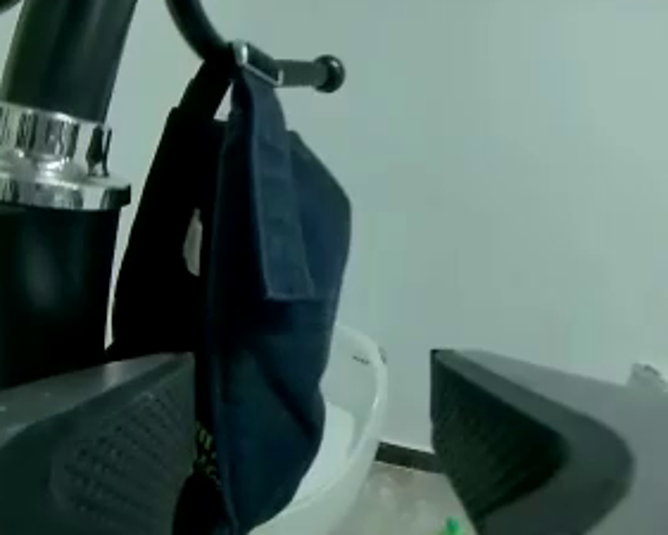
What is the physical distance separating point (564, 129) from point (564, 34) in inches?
15.18

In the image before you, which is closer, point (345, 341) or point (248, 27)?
point (345, 341)

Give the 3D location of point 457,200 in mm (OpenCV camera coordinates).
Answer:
(449, -228, 1250)

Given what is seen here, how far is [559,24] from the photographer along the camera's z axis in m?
1.051

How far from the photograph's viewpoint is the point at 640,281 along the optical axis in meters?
1.209

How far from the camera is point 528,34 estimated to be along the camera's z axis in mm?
1081

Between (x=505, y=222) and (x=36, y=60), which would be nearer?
(x=36, y=60)

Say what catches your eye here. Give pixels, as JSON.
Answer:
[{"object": "dark navy fabric cap", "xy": [265, 277]}]

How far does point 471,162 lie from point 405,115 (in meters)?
0.300

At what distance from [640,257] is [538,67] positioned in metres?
0.843

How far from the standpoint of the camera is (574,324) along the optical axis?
4.183 feet

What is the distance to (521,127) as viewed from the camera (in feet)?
3.813

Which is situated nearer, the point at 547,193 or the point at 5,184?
the point at 5,184

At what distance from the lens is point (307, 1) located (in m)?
1.161

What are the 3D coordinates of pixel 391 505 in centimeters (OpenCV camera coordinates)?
(19.8, 83.5, 120.3)

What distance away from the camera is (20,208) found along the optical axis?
2.62 inches

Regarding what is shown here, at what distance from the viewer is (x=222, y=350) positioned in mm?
104

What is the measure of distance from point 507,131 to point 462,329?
2.442 ft
